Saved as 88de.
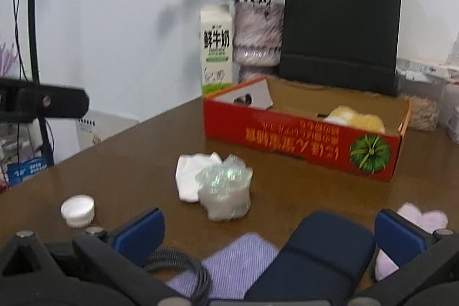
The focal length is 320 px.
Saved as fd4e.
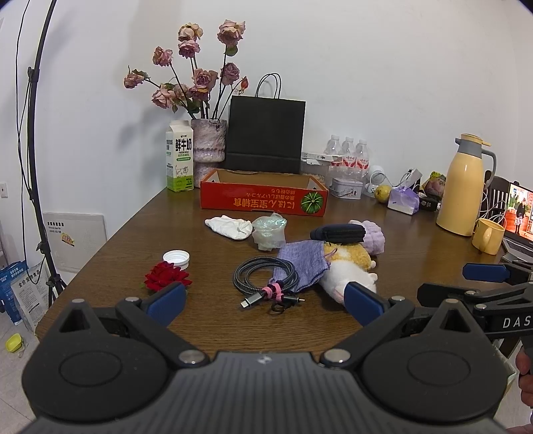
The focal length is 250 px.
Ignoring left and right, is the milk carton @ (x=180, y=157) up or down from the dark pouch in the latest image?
up

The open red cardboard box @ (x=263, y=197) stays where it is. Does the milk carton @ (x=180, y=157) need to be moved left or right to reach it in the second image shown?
right

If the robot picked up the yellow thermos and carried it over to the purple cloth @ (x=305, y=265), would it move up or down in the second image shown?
down

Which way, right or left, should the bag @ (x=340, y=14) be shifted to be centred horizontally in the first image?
left

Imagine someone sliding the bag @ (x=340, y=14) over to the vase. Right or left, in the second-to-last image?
left

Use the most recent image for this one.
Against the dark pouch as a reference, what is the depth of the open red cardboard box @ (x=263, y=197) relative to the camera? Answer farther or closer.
farther

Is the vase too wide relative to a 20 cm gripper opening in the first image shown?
no

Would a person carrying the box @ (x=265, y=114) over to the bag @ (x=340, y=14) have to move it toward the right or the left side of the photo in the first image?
right

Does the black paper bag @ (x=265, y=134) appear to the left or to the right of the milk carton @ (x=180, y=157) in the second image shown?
right

